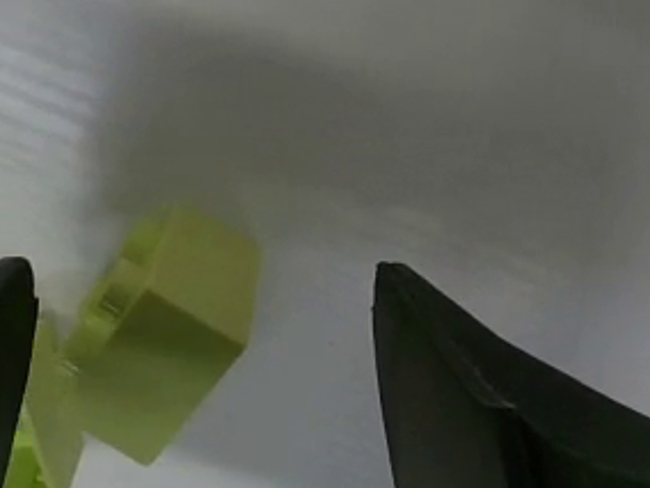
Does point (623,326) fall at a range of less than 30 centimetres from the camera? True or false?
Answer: True
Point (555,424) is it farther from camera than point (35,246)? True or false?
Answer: False
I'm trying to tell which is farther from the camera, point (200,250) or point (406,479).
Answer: Point (200,250)
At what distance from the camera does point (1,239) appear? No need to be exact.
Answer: 17 centimetres
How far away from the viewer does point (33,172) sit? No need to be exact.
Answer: 16 centimetres
